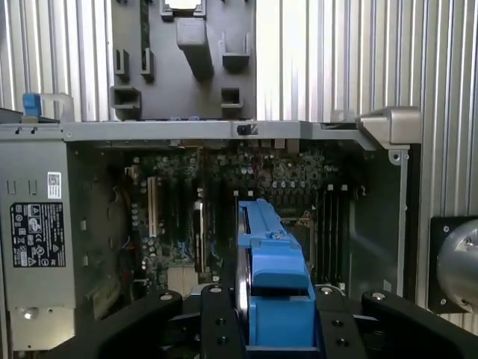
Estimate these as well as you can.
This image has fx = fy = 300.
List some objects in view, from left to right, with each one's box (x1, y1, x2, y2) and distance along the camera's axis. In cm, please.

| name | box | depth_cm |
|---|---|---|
| round silver metal part | [21, 307, 39, 320] | 28.8 |
| gray plastic panel | [111, 0, 255, 119] | 43.2 |
| green circuit board | [127, 141, 341, 288] | 42.7 |
| round silver metal part | [437, 220, 478, 313] | 43.9 |

